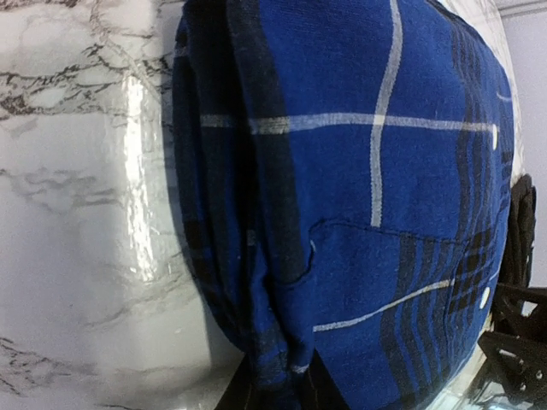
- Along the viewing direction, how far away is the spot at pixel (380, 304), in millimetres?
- I'd say 96 mm.
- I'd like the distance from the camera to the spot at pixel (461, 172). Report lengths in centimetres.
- 9.9 cm.
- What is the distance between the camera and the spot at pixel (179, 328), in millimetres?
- About 79 mm.
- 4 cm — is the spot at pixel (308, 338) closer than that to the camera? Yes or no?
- no
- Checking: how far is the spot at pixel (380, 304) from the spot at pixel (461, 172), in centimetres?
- Roughly 6.2 cm in a straight line.
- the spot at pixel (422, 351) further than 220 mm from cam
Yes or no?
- no
